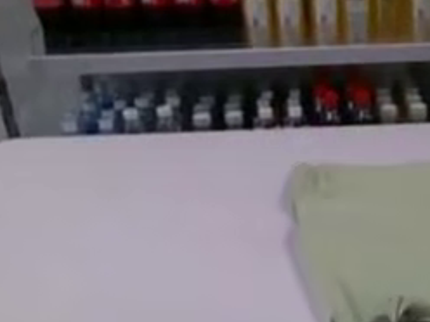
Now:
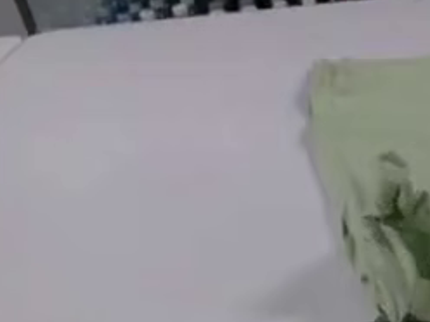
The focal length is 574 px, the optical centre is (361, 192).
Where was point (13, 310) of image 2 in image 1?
out of view
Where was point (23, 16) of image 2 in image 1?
[2, 108]
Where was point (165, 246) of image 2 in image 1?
out of view
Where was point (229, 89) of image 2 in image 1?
[199, 217]
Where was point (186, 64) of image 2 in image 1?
[155, 185]
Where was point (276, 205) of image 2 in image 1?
out of view
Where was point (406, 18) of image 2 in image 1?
[392, 146]
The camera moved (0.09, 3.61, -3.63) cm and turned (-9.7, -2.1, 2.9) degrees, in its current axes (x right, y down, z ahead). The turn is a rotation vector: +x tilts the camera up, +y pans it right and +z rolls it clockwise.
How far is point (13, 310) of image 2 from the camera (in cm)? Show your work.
Same point in image 1: out of view, so can't triangulate
Estimated depth ≈ 29.3 cm
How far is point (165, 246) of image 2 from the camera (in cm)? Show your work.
Same point in image 1: out of view, so can't triangulate
Estimated depth ≈ 32.5 cm
